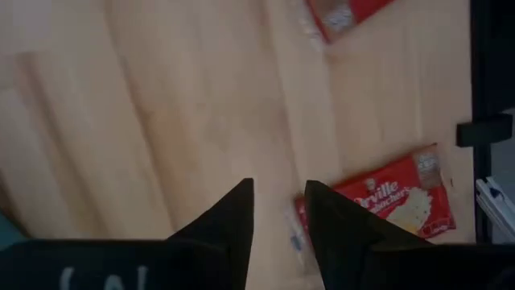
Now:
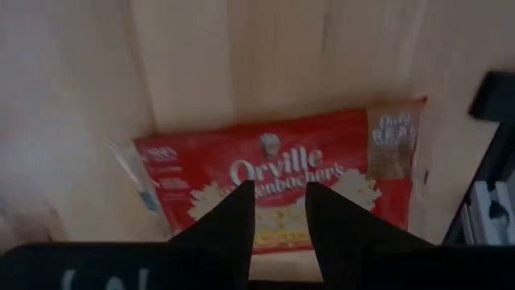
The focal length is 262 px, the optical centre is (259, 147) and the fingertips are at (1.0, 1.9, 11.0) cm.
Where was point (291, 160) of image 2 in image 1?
[381, 191]
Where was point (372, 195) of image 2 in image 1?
[428, 199]
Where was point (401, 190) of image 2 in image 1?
[441, 193]
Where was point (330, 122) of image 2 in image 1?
[396, 165]
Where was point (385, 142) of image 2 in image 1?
[425, 169]
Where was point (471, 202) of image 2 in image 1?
[480, 192]
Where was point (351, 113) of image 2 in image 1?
[405, 158]
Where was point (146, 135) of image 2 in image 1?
[297, 197]
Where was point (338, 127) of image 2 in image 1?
[401, 167]
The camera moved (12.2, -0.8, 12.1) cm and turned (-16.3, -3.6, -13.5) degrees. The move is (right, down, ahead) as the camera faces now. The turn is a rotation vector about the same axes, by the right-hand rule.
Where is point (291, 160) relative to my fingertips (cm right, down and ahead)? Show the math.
Same point in image 1: (381, 191)
Lens distortion: small
With the camera's turn undone = (381, 191) rotated by (16.3, 3.6, 13.5) degrees = (393, 146)
Shift in x = 393 - 291 = 102 px
Pixels from centre = 393 - 259 = 134 px
Depth = (focal length * move right - pixels from centre * move ahead) / shift = (262 * 12.2 - 134 * 12.1) / 102 = (3196.4 - 1621.4) / 102 = 1575 / 102 = 15.4 cm
Right of the camera = (x - centre x) * depth / focal length = (291 - 259) * 15.4 / 262 = 1.9 cm
Down from the camera = (y - centre y) * depth / focal length = (160 - 147) * 15.4 / 262 = 0.8 cm
Offset = (right, down, depth) - fingertips = (1.9, 0.8, 15.4) - (1.0, 1.9, 11.0) = (0.9, -1.1, 4.4) cm
Between the fingers? no
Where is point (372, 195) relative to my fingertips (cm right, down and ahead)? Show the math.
Same point in image 1: (428, 199)
Lens distortion: small
With the camera's turn undone = (428, 199) rotated by (16.3, 3.6, 13.5) degrees = (437, 165)
Shift in x = 437 - 372 = 65 px
Pixels from centre = 437 - 259 = 178 px
Depth = (focal length * move right - pixels from centre * move ahead) / shift = (262 * 12.2 - 178 * 12.1) / 65 = (3196.4 - 2153.8) / 65 = 1042.6 / 65 = 16.0 cm
Right of the camera = (x - centre x) * depth / focal length = (372 - 259) * 16.0 / 262 = 6.9 cm
Down from the camera = (y - centre y) * depth / focal length = (195 - 147) * 16.0 / 262 = 2.9 cm
Offset = (right, down, depth) - fingertips = (6.9, 2.9, 16.0) - (1.0, 1.9, 11.0) = (5.9, 1.0, 5.0) cm
Between the fingers? no
